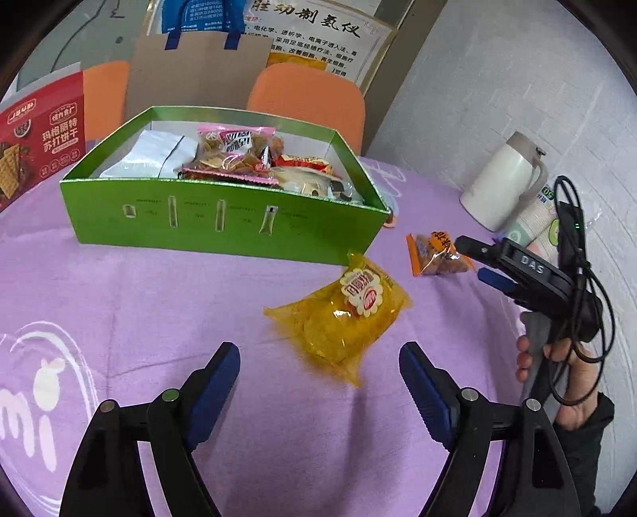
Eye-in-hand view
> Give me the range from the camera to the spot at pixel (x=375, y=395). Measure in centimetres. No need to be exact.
16 cm
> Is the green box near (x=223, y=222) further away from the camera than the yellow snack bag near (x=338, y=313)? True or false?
true
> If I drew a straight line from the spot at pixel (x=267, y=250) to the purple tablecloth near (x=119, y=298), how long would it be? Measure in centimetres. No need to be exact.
13 cm
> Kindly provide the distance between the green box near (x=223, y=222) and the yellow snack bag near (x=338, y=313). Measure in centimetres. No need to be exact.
11 cm
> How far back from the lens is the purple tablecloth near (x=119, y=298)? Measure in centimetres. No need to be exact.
14 cm
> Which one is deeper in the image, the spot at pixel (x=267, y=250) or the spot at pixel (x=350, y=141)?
the spot at pixel (x=350, y=141)
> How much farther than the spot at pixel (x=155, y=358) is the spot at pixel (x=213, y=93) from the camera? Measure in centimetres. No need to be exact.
39 cm
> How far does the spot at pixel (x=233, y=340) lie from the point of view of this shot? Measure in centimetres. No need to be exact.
15 cm
